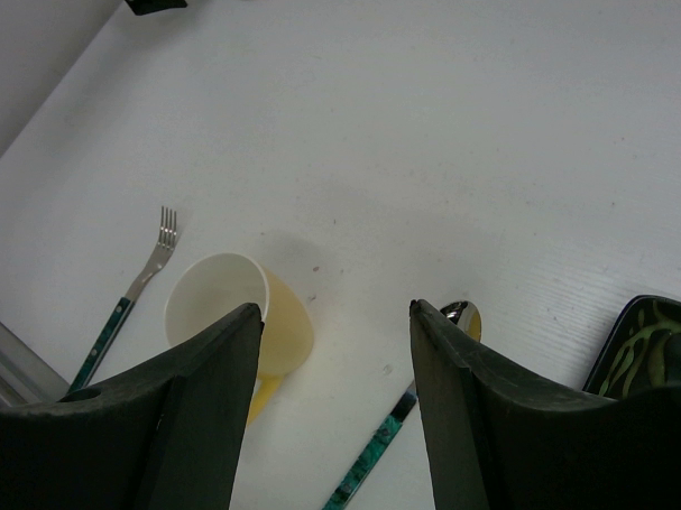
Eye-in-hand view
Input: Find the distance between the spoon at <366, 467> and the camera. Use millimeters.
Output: Depth: 312 millimeters.
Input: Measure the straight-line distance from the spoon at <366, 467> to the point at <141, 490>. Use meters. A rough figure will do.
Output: That's roughly 0.28 meters.
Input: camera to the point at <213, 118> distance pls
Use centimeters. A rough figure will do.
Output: Looks like 50 centimeters.
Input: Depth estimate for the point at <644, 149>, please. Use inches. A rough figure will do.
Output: Depth: 13 inches.
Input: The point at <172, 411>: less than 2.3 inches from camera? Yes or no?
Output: no
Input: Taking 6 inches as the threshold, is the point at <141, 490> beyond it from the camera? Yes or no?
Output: no
